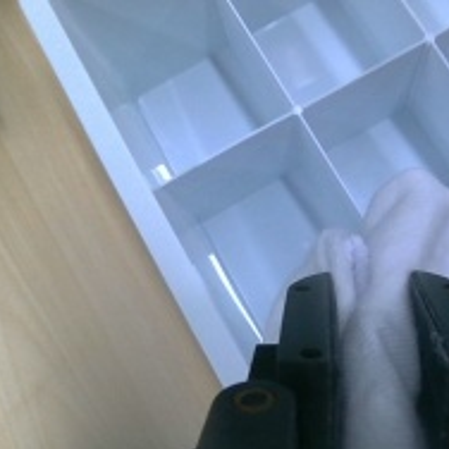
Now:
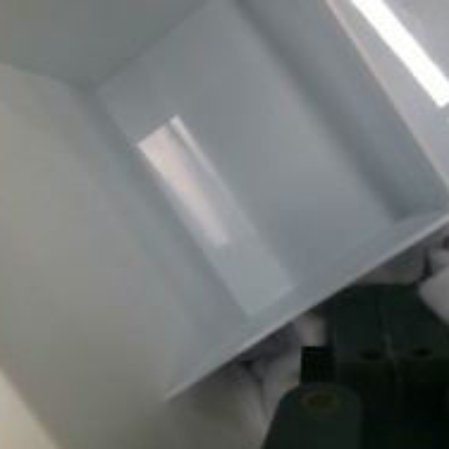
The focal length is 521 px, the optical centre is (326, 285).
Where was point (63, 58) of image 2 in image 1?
[197, 203]
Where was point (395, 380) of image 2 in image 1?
moved
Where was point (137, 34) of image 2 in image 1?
[231, 195]
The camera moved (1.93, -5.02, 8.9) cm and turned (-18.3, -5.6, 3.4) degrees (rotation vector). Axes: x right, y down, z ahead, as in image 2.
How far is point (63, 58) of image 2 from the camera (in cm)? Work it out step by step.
Match in image 1: (197, 203)
Lens distortion: small
With the camera's turn undone = (197, 203) rotated by (18.3, 5.6, -3.4) degrees = (229, 28)
Parallax in x = 229 - 63 = 166 px
Pixels from centre = 229 - 326 = -97 px
Depth = (focal length · move right - pixels from centre · move ahead) / parallax = (521 · 1.93 - (-97) · 8.9) / 166 = (1005.53 - (-863.3)) / 166 = 1868.83 / 166 = 11.3 cm
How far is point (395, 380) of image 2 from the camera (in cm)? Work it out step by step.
Match in image 1: it moved, so can't triangulate
Estimated depth ≈ 7.8 cm
